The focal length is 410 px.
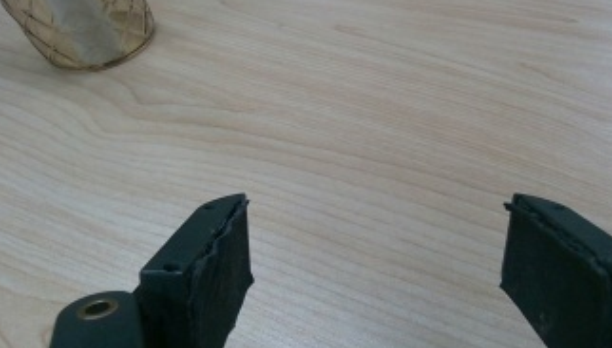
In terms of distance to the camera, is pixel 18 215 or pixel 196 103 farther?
pixel 196 103

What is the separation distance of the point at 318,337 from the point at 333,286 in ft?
0.067

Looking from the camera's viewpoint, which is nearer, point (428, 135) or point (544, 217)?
point (544, 217)

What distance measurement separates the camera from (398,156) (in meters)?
0.194

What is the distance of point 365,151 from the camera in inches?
7.82

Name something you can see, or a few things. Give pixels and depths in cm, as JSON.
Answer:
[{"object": "cup", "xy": [71, 18], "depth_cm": 24.2}]

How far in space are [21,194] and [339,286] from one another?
0.158m

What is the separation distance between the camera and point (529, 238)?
0.084 m

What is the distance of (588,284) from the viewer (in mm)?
66

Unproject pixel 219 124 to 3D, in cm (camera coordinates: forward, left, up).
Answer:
(22.2, 4.4, 2.6)

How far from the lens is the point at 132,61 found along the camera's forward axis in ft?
0.879

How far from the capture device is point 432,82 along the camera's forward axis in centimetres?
22.5

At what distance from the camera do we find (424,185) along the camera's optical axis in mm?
181

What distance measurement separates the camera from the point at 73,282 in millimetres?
171

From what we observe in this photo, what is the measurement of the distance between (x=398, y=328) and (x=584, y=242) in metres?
0.086

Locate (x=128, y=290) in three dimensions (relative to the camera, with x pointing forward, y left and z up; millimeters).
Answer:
(166, 69, -46)

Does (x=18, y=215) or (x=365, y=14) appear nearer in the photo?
(x=18, y=215)

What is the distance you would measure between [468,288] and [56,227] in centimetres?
17.7
